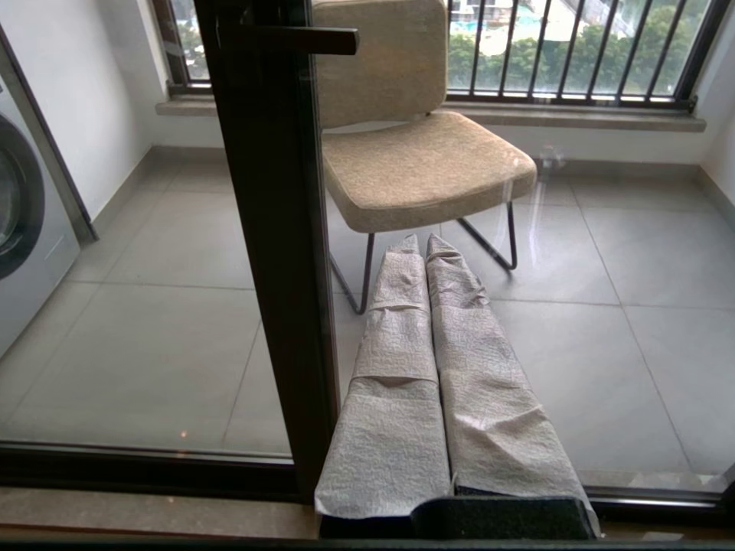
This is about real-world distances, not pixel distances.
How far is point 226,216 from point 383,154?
2.313ft

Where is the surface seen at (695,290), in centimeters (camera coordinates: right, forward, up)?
(109.9, 164.5, -5.2)

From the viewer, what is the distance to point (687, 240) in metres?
1.82

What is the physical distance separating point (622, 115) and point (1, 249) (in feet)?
7.24

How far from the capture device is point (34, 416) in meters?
1.36

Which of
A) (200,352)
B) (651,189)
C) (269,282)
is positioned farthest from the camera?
(651,189)

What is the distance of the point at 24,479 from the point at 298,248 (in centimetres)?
104.4

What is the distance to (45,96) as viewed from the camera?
5.194 ft

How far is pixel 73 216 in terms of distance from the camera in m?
1.73

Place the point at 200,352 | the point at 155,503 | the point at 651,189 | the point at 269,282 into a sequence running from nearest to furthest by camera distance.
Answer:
the point at 269,282 → the point at 155,503 → the point at 200,352 → the point at 651,189

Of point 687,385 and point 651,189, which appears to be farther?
point 651,189

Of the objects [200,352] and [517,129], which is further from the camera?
[517,129]

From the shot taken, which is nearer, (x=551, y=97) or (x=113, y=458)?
(x=113, y=458)

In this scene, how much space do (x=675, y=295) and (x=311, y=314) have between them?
1425mm

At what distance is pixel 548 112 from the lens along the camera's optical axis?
2017 millimetres

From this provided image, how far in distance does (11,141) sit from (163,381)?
31.13 inches

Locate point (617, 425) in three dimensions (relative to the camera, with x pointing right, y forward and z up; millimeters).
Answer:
(666, 1306, -403)

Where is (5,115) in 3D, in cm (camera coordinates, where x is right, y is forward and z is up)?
(-99.2, 141.0, 43.8)

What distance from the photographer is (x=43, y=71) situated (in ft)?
5.18

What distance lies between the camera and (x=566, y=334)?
1529 mm

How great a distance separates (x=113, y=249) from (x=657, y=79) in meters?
2.20

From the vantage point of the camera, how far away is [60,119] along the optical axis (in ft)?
5.42

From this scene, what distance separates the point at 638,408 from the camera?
52.83 inches
